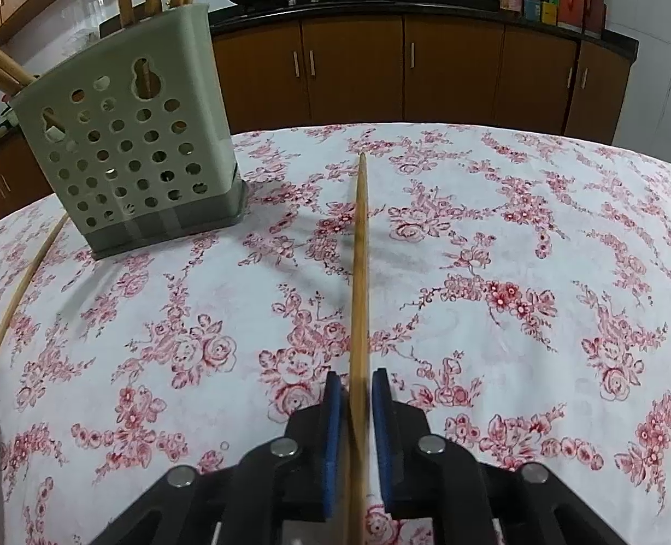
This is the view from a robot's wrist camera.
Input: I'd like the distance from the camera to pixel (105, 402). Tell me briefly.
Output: Close to 12.9 centimeters.
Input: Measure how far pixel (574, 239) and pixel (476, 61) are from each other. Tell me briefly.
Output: Roughly 129.1 centimeters in a straight line.
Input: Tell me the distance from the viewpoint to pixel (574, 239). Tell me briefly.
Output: 18.2 centimeters or so.
